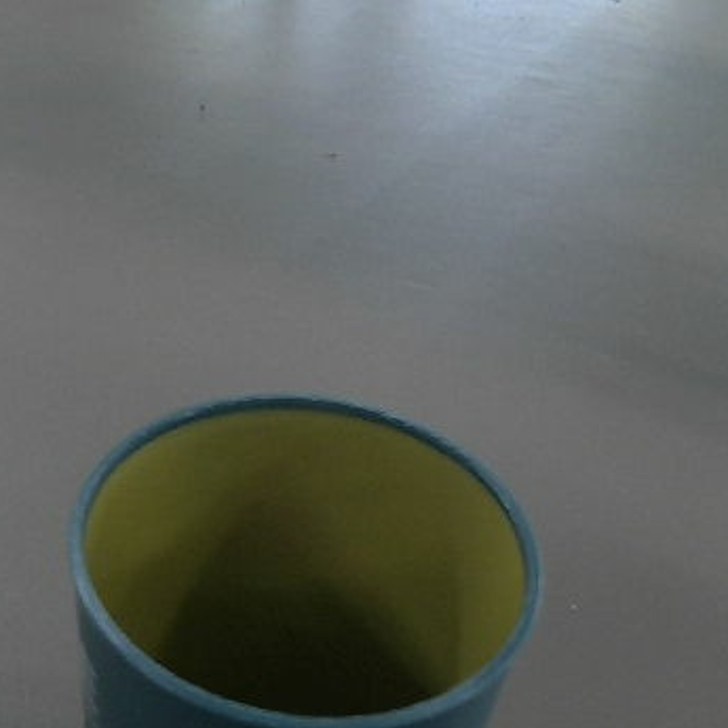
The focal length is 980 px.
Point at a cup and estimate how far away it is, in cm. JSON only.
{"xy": [309, 579], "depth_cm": 22.1}
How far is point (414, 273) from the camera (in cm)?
45.8
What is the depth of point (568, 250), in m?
0.494
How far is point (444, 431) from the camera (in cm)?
36.3
